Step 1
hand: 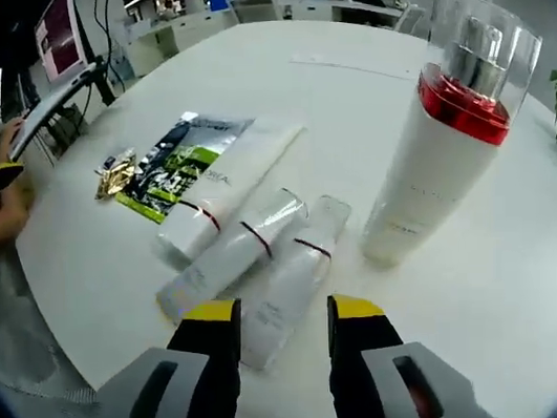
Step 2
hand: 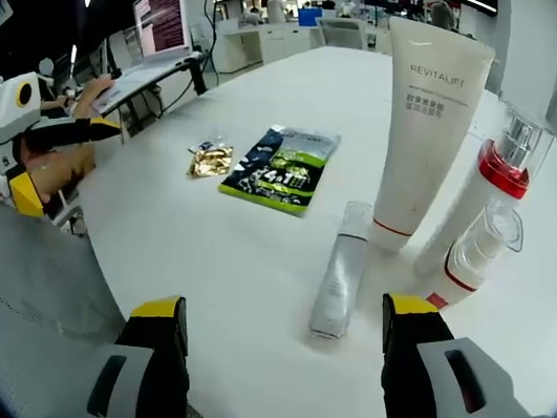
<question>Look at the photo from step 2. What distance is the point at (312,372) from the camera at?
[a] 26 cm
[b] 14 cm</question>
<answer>b</answer>
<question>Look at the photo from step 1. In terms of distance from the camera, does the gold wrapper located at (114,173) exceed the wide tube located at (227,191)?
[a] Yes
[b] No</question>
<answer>a</answer>
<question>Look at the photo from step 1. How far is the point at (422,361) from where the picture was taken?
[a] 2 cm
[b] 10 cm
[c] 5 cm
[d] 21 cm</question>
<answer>c</answer>
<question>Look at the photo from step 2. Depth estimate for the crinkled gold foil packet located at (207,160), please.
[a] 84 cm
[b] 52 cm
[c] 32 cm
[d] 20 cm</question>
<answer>c</answer>
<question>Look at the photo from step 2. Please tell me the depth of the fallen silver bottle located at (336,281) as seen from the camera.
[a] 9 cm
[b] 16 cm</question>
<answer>b</answer>
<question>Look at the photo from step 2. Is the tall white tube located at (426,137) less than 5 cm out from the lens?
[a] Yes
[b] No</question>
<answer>b</answer>
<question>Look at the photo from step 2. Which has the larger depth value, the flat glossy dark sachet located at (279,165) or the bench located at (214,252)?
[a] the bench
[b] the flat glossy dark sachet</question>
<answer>b</answer>
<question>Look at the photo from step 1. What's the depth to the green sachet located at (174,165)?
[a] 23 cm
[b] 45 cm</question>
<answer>a</answer>
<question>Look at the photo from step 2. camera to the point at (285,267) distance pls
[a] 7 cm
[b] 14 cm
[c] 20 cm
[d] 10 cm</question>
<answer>c</answer>
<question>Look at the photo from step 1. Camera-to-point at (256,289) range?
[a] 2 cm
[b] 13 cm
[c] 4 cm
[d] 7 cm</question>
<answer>b</answer>
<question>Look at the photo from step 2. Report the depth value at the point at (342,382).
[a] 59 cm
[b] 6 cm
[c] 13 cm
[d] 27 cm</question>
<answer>c</answer>
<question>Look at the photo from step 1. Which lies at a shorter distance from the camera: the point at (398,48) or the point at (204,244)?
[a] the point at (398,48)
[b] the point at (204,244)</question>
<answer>b</answer>
